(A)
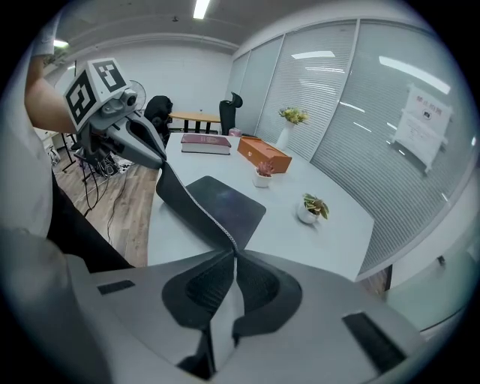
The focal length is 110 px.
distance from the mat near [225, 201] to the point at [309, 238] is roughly 23.3 centimeters
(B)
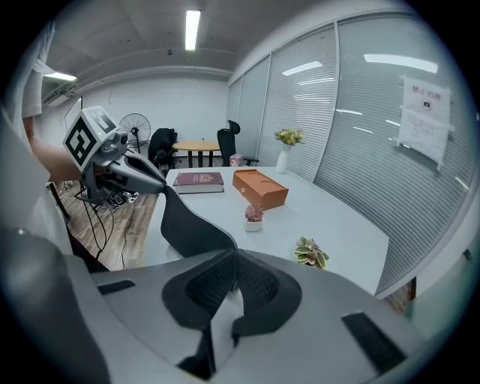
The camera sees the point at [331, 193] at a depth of 80.3 centimeters.
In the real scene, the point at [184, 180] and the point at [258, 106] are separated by 183.5 centimeters, point to point.
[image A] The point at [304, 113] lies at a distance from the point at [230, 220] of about 99.5 centimeters.
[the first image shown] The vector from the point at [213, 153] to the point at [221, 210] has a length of 33.2 centimeters.
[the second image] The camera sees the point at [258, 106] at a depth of 156.0 centimeters.
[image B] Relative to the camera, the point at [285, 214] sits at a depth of 42.3 centimeters.
